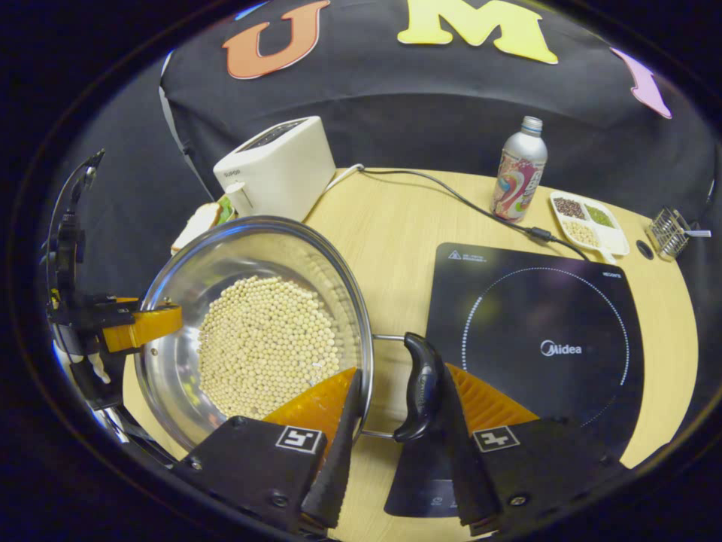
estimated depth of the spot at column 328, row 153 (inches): 18.0
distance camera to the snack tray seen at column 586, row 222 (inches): 11.2
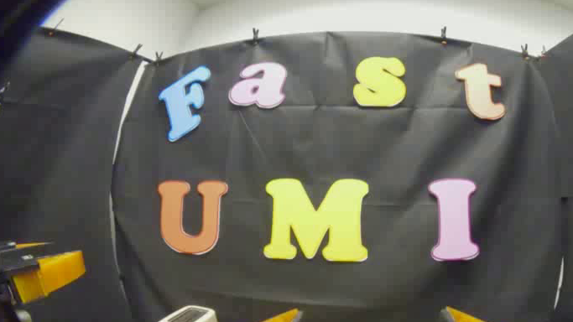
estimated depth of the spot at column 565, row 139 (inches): 21.9
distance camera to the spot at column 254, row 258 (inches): 33.7
